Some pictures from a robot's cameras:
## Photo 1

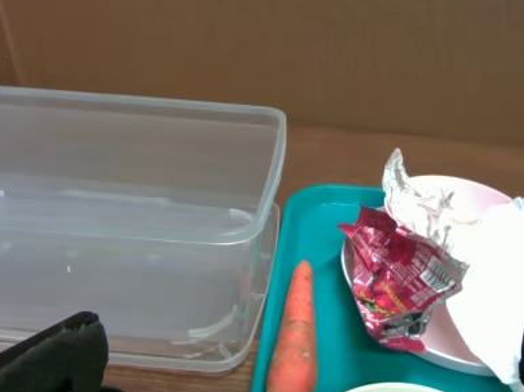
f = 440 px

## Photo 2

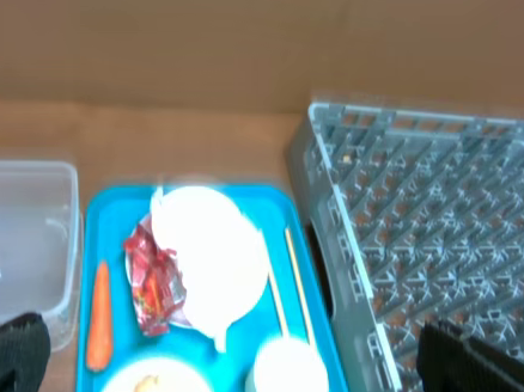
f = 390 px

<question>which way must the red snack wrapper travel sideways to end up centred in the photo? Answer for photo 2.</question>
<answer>Right</answer>
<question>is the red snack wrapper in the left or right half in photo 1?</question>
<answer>Right</answer>
